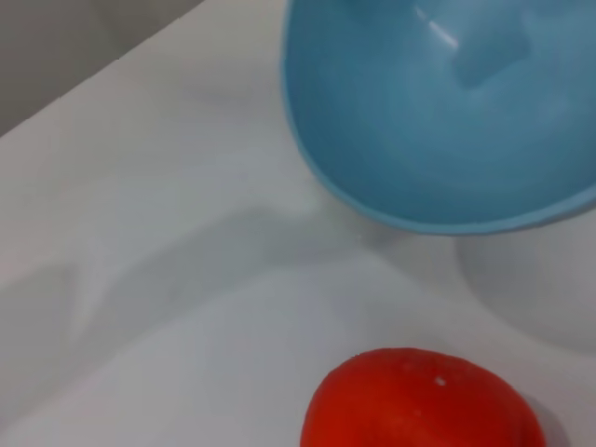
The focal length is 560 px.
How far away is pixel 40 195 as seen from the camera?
0.456 metres

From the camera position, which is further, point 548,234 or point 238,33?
point 238,33

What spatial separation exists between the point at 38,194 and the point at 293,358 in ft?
0.989

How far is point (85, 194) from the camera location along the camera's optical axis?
432 millimetres

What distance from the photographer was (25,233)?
422mm

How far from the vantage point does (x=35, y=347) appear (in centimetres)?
32.8

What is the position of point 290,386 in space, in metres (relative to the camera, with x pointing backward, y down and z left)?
(-0.250, 0.072, 0.006)

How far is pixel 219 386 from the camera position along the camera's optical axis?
263mm

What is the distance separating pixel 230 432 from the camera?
245 mm

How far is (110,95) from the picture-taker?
544 mm

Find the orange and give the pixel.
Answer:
(418,400)

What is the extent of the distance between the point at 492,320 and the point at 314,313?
3.21 inches

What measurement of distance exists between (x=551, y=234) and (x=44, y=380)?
269 millimetres

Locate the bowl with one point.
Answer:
(446,121)

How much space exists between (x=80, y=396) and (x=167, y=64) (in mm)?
353

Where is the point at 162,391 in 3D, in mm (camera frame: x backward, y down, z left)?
(-273, 80, 68)

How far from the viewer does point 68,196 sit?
0.438 metres

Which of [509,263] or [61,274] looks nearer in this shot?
[509,263]

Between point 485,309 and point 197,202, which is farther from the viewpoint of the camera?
point 197,202
